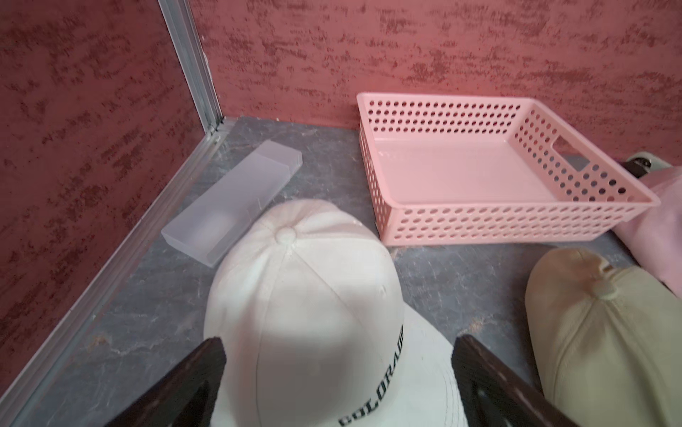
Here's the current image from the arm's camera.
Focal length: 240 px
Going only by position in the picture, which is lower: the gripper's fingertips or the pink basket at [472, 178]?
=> In the picture, the gripper's fingertips appear lower than the pink basket at [472, 178].
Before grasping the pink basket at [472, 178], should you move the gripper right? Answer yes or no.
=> yes
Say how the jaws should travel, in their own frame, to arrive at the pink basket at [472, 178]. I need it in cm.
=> Shift 23.1 cm to the right, 5.0 cm down and 32.9 cm forward.
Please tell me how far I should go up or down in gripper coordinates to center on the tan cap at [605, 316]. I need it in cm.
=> The gripper's vertical error to the tan cap at [605, 316], expressed in its own frame, is 6.2 cm down.
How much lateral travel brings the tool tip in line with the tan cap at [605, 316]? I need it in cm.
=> I'd say 20.5 cm to the right.
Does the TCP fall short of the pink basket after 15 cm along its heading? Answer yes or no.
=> yes
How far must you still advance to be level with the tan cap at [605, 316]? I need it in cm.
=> Still 6.8 cm.
